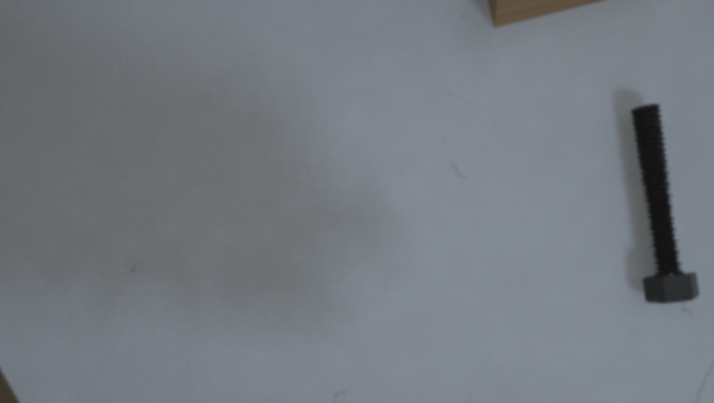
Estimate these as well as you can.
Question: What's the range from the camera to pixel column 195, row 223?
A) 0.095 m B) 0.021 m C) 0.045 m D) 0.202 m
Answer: D

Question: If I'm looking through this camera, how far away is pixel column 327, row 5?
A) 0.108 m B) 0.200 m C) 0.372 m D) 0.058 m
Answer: B

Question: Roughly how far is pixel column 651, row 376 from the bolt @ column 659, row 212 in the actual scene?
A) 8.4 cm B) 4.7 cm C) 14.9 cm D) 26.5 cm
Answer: B

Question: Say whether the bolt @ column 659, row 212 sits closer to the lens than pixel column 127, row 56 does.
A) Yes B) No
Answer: A

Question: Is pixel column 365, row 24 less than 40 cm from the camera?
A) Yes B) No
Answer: A

